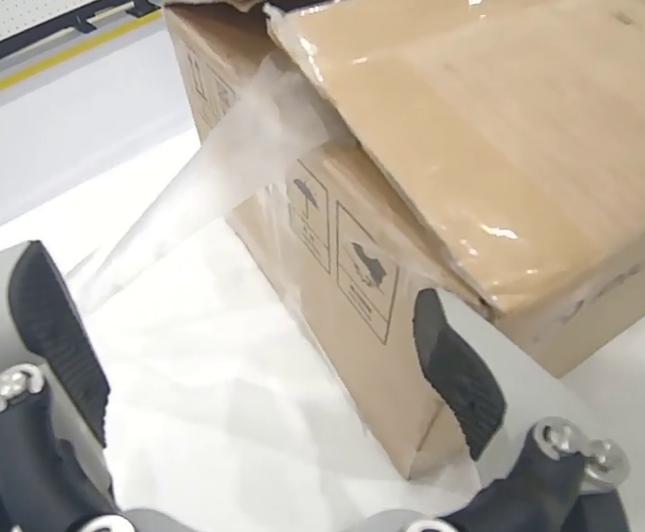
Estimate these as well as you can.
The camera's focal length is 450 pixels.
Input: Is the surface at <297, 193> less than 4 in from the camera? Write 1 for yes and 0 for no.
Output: 0
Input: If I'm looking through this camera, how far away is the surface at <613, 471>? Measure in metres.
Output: 0.084
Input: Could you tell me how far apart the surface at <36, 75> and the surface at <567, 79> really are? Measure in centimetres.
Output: 219.5
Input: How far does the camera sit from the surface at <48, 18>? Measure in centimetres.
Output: 179.9
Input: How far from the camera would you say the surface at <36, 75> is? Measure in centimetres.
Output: 174.5
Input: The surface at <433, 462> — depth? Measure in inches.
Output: 8.8
